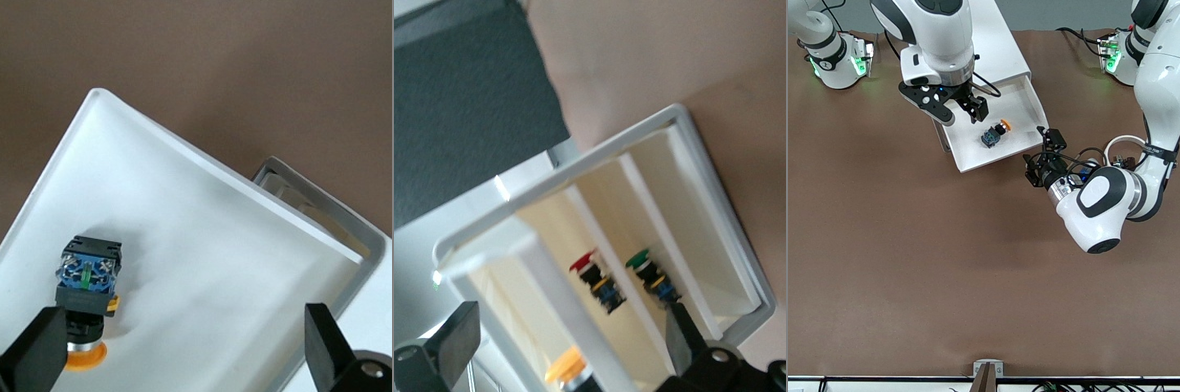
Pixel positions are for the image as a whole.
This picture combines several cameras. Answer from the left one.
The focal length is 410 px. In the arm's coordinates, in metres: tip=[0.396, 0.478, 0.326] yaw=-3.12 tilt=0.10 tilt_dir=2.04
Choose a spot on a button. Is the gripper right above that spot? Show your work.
Button: at (89, 288)
Where the gripper would land: (186, 215)
Error right in the picture: about -0.061 m
Error up in the picture: about -0.035 m
Picture right, in the arm's axes = (cos(yaw), sin(yaw)) = (cos(-3.12), sin(-3.12)) = (-1.000, -0.022)
Picture up, in the arm's axes = (-sin(yaw), cos(yaw)) = (0.022, -1.000)
Move = error right * picture right + error up * picture up = -0.061 * (-1.000, -0.022) + (-0.035) * (0.022, -1.000) = (0.060, 0.036) m
Target = tip + move = (0.396, 0.478) + (0.060, 0.036) = (0.456, 0.514) m
Length of the move = sqrt(0.060^2 + 0.036^2) = 0.070 m
Lined up (within 0.02 m)? 0.070 >= 0.02, so no
